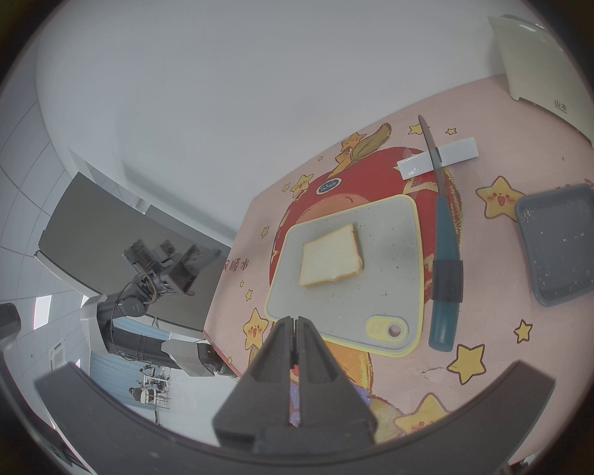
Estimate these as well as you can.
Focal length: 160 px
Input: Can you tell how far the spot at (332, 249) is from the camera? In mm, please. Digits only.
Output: 233
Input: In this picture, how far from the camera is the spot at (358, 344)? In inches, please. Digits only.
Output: 6
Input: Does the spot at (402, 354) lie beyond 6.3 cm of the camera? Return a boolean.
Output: true
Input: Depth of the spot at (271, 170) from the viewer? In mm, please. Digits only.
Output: 554
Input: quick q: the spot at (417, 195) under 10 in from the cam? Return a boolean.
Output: true
